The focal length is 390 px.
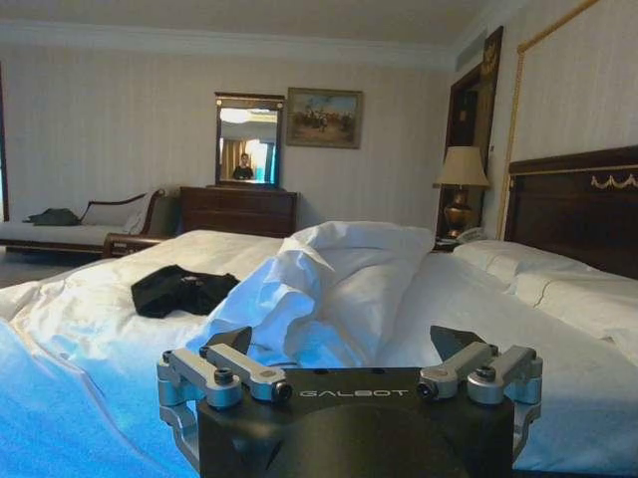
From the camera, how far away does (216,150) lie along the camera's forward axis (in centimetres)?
424.3

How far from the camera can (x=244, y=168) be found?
4278mm

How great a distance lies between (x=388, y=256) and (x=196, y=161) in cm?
345.8

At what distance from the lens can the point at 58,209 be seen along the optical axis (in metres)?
4.212

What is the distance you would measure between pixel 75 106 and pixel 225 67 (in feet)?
5.583

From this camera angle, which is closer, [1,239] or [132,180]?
[1,239]

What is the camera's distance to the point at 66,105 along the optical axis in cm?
422.6

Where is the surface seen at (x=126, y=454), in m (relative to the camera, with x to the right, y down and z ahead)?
(-0.388, 0.420, 0.777)

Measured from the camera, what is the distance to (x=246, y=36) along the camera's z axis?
13.421 ft

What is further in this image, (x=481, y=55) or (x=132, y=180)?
(x=132, y=180)

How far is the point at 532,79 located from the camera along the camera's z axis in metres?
2.489

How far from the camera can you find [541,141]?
2.350m

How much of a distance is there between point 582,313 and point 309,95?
360.8 centimetres

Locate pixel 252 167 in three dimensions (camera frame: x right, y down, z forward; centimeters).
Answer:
(-74.0, -83.6, 427.6)

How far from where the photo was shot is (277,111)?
417.5cm

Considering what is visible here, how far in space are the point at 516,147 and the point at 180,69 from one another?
11.201 ft

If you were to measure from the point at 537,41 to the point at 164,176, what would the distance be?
3.644 m

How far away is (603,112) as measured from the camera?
1833 millimetres

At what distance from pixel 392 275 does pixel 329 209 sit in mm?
3176

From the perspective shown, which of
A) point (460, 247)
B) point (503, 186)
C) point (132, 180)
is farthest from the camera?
point (132, 180)

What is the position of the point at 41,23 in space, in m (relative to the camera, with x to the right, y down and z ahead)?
(-2.917, -2.314, 4.074)

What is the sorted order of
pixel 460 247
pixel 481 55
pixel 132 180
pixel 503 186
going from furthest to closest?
1. pixel 132 180
2. pixel 481 55
3. pixel 503 186
4. pixel 460 247
